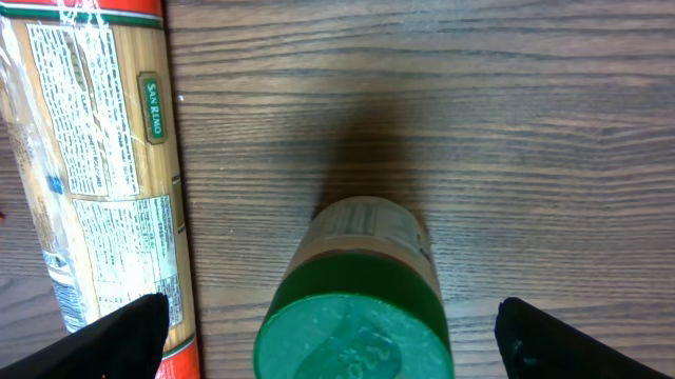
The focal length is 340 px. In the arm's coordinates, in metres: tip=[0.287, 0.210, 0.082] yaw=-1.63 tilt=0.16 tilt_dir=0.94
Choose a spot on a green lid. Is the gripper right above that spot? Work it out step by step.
Green lid: at (354, 325)
Spot straight below the gripper: (335, 307)
Offset right in the image ≈ 0.005 m
Offset up in the image ≈ -0.005 m
Image right, in the arm's axes = (cos(yaw), sin(yaw)) = (cos(-1.63), sin(-1.63)) = (-0.059, -0.998)
Image up, in the arm's axes = (-sin(yaw), cos(yaw)) = (0.998, -0.059)
Move = offset right × image right + offset up × image up = 0.005 × (-0.059, -0.998) + (-0.005) × (0.998, -0.059) = (-0.005, -0.005) m
Goal = tip + move = (0.287, 0.210) + (-0.005, -0.005) = (0.282, 0.205) m
Distance to move = √((-0.005)² + (-0.005)²) = 0.007 m
Lined up (within 0.02 m)? 0.007 < 0.02, so yes
